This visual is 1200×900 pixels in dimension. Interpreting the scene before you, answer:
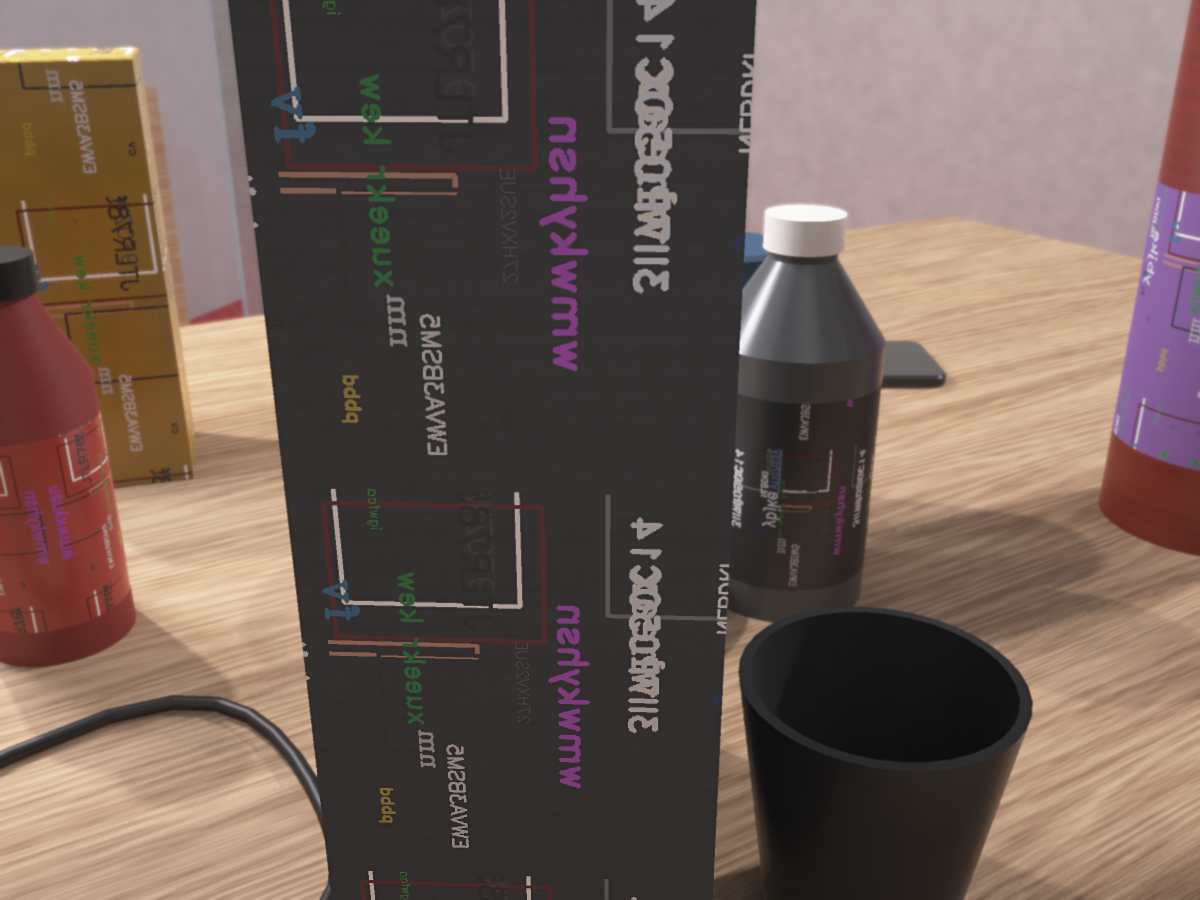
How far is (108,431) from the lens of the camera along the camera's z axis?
22.31 inches

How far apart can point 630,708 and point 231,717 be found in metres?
0.28

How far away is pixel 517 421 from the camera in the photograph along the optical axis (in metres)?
0.15

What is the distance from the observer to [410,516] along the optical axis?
152mm

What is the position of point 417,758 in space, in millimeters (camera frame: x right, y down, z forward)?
(-26, 45, 167)

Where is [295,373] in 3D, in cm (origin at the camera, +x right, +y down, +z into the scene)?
(-3.8, -1.0, 14.5)

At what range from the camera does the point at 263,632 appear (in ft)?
1.49

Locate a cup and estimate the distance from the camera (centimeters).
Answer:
(876, 713), 32.9 centimeters

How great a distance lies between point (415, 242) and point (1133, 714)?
14.11 inches

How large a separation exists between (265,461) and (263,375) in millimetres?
143

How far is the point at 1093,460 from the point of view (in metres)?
0.61

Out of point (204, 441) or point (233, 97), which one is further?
point (233, 97)

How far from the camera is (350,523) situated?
153mm

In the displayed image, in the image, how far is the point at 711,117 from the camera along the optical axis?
13.1cm

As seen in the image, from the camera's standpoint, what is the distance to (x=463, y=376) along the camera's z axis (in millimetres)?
144

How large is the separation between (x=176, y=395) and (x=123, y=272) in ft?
0.21

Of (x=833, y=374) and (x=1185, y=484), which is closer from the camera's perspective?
(x=833, y=374)

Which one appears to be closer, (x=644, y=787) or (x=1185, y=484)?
(x=644, y=787)
